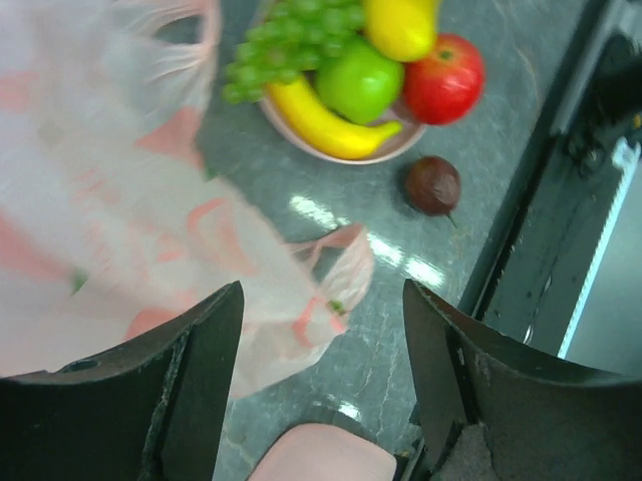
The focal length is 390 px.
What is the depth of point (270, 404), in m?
0.383
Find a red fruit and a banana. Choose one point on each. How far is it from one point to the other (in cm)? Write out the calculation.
Red fruit: pixel (444, 82), depth ~ 34.9 cm
Banana: pixel (342, 139), depth ~ 37.4 cm
Offset in the image plane ~ 10.1 cm
Depth offset = 37.4 - 34.9 = 2.5 cm
Straight-line distance = sqrt(offset in the image plane**2 + depth offset**2) = sqrt(10.1**2 + 2.5**2) = 10.4 cm
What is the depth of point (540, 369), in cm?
7.0
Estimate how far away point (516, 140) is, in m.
0.480
